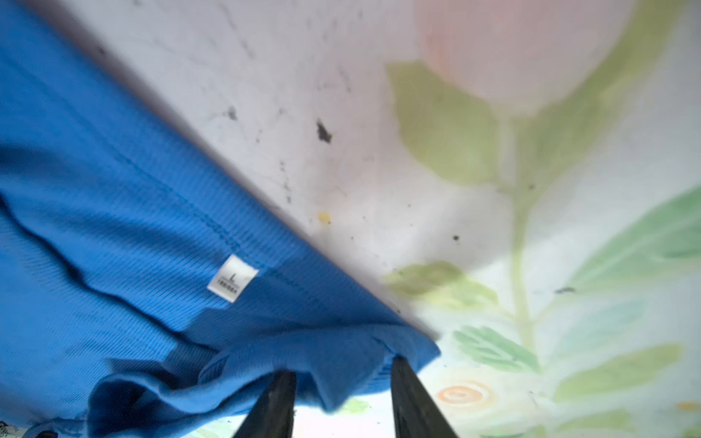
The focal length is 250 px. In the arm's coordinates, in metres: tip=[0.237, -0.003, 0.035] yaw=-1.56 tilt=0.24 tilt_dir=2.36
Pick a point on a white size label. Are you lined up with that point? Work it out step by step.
White size label: at (232, 278)
Where the gripper would land: (342, 371)
Error right in the image: about -0.049 m
Error up in the image: about 0.022 m
Image right, in the arm's axes = (cos(yaw), sin(yaw)) = (cos(-1.56), sin(-1.56)) = (0.011, -1.000)
Image up, in the arm's axes = (-sin(yaw), cos(yaw)) = (1.000, 0.011)
Move = error right * image right + error up * image up = -0.049 * (0.011, -1.000) + 0.022 * (1.000, 0.011) = (0.021, 0.049) m
Target = tip + move = (0.237, -0.003) + (0.021, 0.049) = (0.258, 0.046) m
Length of the move = sqrt(0.021^2 + 0.049^2) = 0.053 m
Lined up (within 0.02 m)? 0.053 >= 0.02, so no
